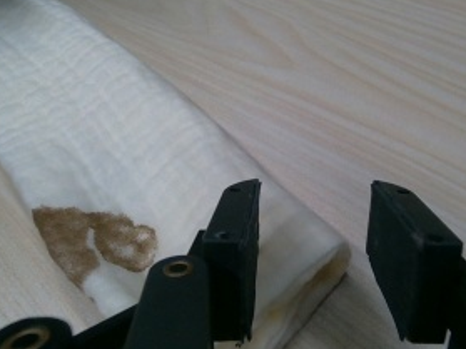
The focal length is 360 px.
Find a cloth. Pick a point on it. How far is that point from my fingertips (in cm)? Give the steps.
Where the fingertips would meet: at (307, 203), depth ≈ 11.2 cm
Cloth: at (106, 144), depth ≈ 13.8 cm
Ahead = object depth - fingertip depth = 13.8 - 11.2 = 2.6 cm
Right of the fingertips ≈ -7.5 cm
Down from the fingertips ≈ -2.1 cm
Total distance = √(ahead² + right² + down²) = √(2.6² + (-7.5)² + (-2.1)²) = 8.2 cm
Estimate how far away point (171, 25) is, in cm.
20.5
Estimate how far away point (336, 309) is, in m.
0.117
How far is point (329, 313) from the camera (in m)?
0.117
